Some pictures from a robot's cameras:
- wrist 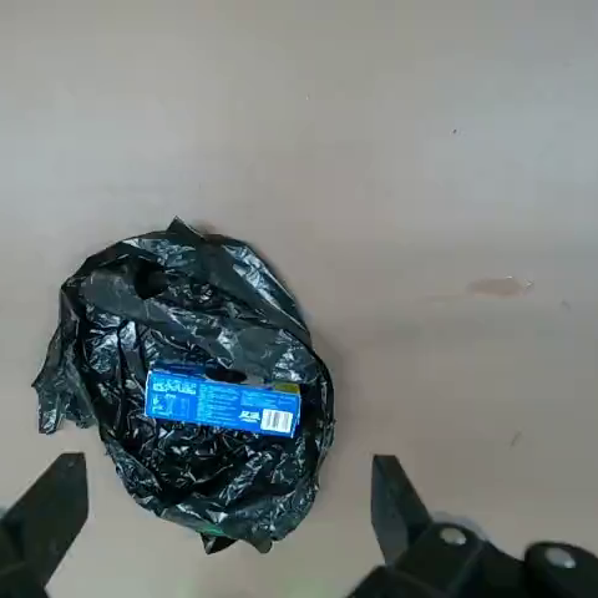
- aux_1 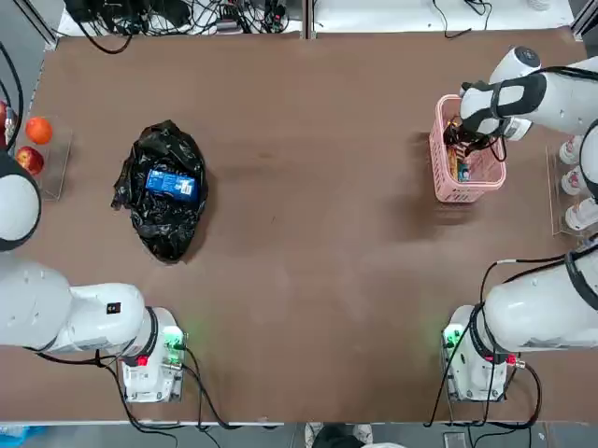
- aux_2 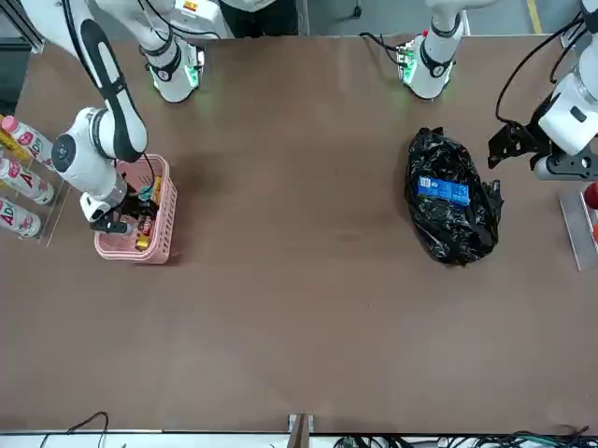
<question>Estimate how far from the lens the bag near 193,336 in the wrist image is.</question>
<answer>0.509 m.</answer>
